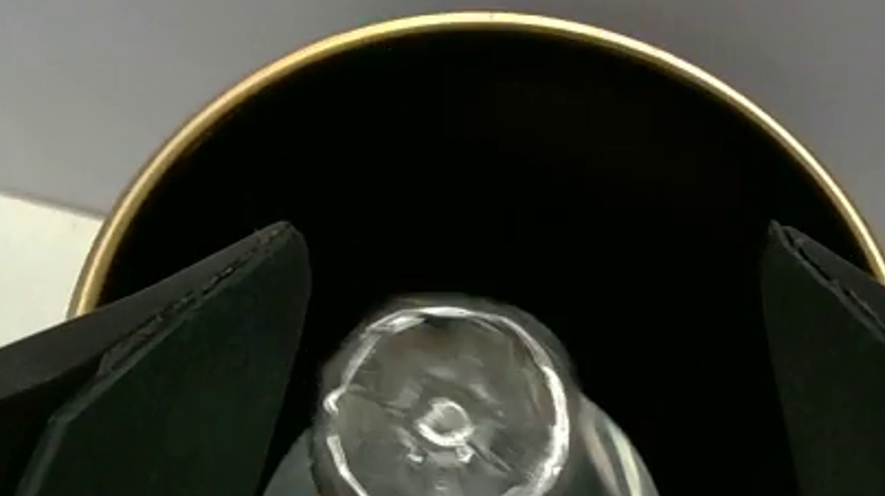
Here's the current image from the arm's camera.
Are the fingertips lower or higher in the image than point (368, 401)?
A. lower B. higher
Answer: B
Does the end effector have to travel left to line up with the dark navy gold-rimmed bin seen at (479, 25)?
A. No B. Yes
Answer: B
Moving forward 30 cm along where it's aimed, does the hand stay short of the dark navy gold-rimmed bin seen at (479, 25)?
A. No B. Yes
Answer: A
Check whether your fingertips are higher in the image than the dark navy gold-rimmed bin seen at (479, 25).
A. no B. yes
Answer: A
